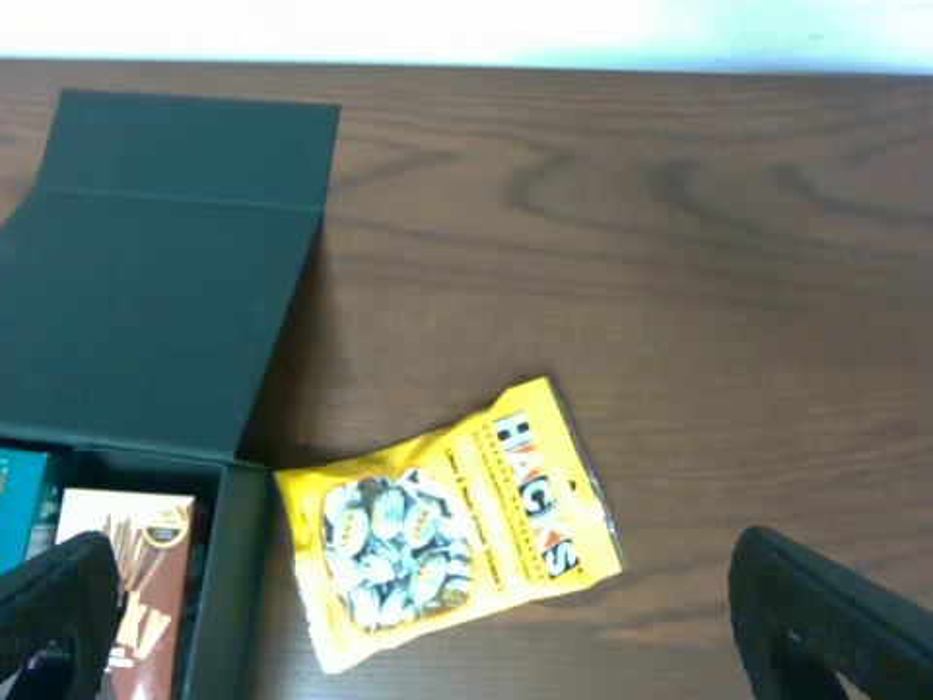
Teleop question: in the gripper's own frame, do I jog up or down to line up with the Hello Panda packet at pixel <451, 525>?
It's down.

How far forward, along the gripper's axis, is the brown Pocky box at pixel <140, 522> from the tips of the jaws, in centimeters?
Around 19.7 centimeters to go.

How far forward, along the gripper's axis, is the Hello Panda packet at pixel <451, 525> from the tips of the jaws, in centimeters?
Around 19.4 centimeters to go.

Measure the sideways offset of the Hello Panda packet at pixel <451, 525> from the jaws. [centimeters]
Roughly 1.9 centimeters to the right.

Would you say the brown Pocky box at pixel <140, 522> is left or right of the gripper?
The brown Pocky box at pixel <140, 522>? left.

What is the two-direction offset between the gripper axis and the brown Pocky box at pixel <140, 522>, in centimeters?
You'd move 14.9 centimeters to the left and 15.7 centimeters down.

